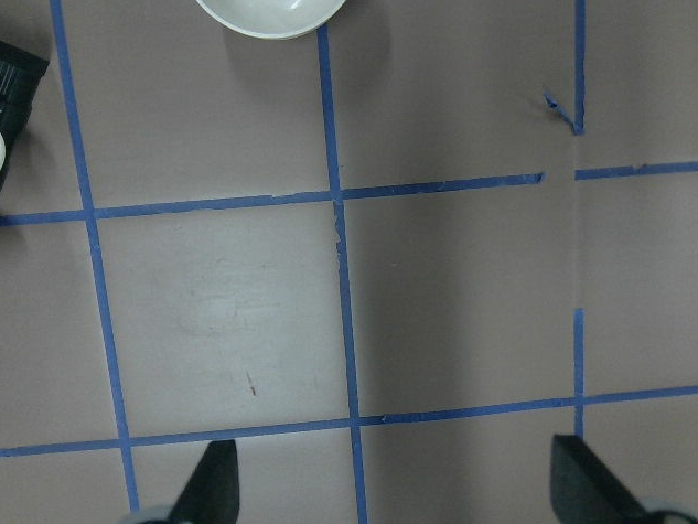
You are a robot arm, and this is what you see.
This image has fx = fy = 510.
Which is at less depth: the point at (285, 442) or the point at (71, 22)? The point at (71, 22)
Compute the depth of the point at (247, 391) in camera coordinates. 0.530 metres
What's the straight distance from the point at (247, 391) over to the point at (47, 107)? 0.333 metres
